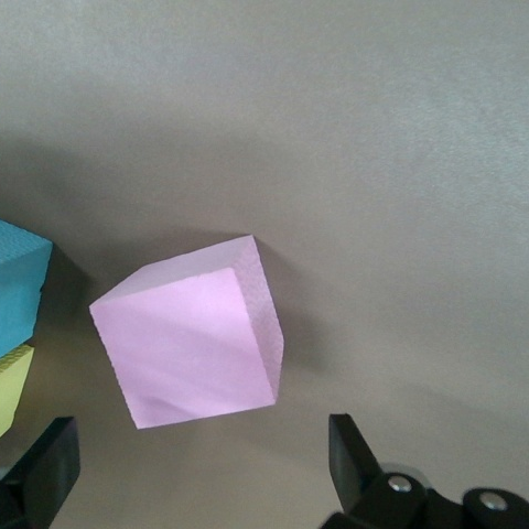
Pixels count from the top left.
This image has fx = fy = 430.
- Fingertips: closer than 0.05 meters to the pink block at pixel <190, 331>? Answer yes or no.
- Yes
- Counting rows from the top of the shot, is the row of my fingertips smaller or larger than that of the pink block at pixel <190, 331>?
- Larger
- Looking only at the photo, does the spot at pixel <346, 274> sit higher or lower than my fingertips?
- Higher
